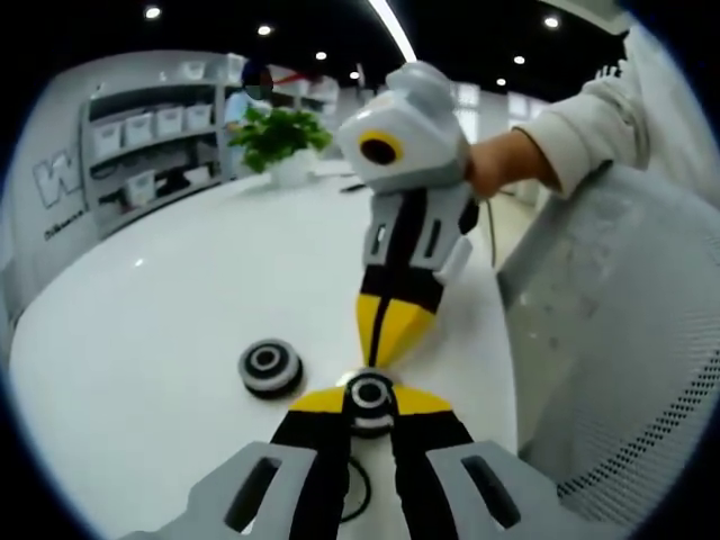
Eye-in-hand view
camera depth of the wheel near x=369, y=393: 12.4 cm
the point at x=455, y=275 z distance from camera: 13.6 cm
depth of the point at x=271, y=284: 24.9 cm
the point at x=540, y=284 depth (from camera): 21.2 cm
